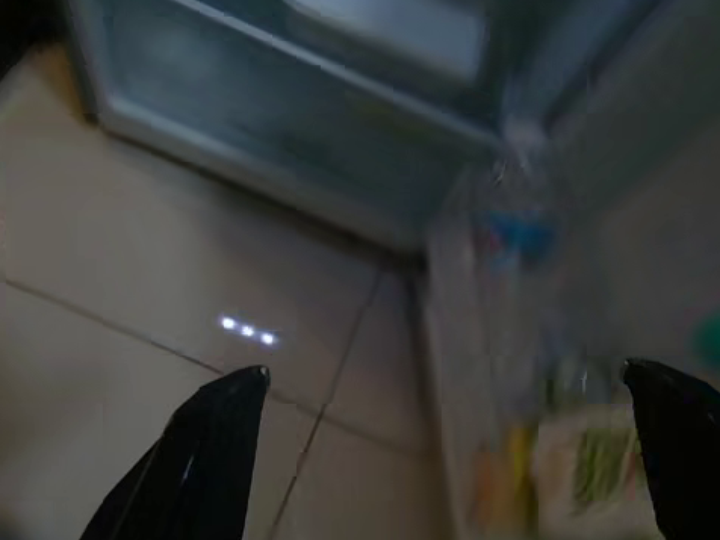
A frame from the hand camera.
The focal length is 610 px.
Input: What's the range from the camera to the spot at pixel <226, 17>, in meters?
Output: It's about 0.646 m away.
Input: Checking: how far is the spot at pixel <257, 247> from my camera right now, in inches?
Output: Roughly 34.4 in.
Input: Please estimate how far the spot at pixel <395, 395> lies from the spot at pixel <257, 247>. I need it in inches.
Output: approx 11.1 in
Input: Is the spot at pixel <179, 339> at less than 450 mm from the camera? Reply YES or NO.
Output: NO.
